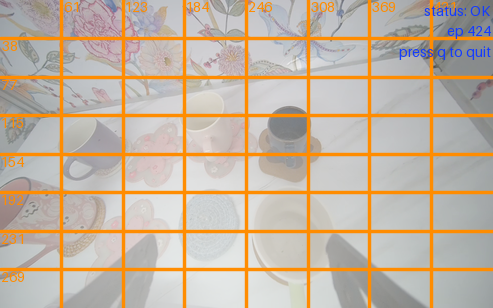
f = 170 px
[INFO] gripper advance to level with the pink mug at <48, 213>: 0.142 m
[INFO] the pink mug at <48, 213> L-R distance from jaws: left 0.304 m
